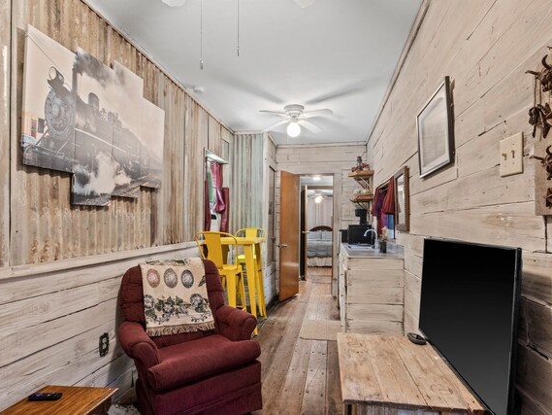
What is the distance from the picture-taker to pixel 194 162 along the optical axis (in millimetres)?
3625

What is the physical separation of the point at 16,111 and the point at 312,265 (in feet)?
24.6

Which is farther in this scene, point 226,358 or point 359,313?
point 359,313

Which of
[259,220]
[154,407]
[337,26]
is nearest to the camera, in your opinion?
[154,407]

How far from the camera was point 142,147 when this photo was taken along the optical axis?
101 inches

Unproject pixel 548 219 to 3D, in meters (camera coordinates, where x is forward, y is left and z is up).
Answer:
(0.87, -0.75, -0.03)

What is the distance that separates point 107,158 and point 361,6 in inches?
76.3

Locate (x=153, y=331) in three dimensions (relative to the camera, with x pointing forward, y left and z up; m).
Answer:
(2.23, 0.83, -0.84)

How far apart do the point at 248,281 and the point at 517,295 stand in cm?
320

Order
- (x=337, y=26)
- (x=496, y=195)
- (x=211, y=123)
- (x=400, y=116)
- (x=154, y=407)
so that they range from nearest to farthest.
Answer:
(x=496, y=195) → (x=154, y=407) → (x=337, y=26) → (x=400, y=116) → (x=211, y=123)

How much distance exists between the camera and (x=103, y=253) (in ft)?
7.26

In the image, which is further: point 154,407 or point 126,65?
point 126,65

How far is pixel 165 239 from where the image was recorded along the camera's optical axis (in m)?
3.02

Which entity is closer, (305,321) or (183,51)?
(183,51)

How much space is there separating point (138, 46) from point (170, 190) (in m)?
1.22

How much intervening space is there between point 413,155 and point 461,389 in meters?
1.62

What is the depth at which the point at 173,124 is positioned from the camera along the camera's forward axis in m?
3.15

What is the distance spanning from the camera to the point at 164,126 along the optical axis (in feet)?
9.67

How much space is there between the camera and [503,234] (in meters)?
1.09

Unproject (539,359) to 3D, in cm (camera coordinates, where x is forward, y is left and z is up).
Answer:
(89, -74, -43)

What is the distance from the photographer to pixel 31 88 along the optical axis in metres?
1.64

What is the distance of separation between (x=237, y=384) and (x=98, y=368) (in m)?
0.92

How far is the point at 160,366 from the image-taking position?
1.84 meters
